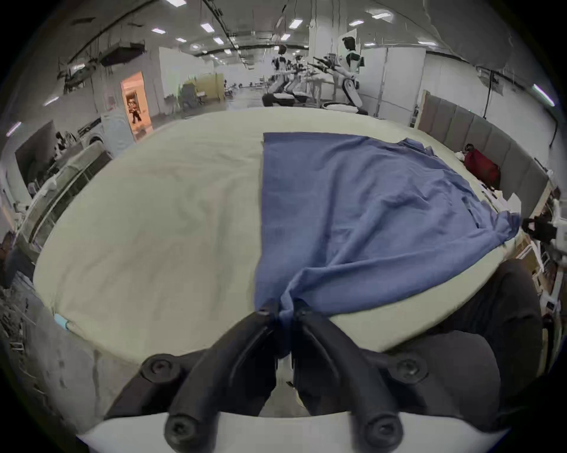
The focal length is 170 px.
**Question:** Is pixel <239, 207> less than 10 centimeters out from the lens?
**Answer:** no

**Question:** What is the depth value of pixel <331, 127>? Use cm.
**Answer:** In camera coordinates, pixel <331, 127> has a depth of 50.5 centimeters.

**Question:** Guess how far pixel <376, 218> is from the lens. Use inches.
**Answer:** In camera coordinates, pixel <376, 218> has a depth of 8.0 inches.

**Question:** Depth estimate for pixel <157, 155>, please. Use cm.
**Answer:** The distance between the lens and pixel <157, 155> is 37.0 centimeters.

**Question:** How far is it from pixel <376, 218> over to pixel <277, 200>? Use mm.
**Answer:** The estimated distance from pixel <277, 200> to pixel <376, 218> is 136 millimeters.

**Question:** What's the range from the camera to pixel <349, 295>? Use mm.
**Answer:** Pixel <349, 295> sits 145 millimeters from the camera.

